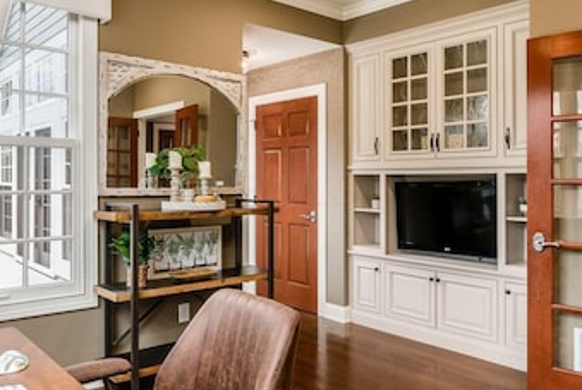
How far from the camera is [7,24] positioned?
2920 millimetres

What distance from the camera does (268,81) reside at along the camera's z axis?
561cm

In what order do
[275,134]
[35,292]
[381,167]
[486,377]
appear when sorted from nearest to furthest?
[35,292]
[486,377]
[381,167]
[275,134]

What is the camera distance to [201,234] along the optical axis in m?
3.65

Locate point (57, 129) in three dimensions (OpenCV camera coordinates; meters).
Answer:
(-1.42, -0.39, 3.09)

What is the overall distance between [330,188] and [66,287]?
2.61 meters

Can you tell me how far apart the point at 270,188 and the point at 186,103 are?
2.12 meters

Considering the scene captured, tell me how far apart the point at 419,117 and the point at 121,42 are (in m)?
2.42

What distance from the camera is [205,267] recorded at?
3.64 m

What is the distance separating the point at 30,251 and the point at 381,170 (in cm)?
286

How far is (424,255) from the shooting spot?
173 inches

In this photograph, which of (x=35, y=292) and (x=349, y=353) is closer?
(x=35, y=292)

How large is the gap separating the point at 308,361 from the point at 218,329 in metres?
2.41

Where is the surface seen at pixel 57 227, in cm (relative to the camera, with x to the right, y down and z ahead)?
(-142, 20, 310)

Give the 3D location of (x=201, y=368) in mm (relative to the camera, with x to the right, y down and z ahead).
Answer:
(-282, 541, 1641)

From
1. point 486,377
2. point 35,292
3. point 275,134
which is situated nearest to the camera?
point 35,292

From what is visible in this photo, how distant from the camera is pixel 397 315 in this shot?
454 centimetres

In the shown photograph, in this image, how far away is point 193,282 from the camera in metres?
3.32

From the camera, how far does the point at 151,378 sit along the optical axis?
339cm

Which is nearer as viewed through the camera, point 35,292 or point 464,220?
point 35,292

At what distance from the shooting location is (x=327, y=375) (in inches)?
143

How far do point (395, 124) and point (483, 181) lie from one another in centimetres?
88

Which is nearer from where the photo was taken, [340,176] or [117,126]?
[117,126]
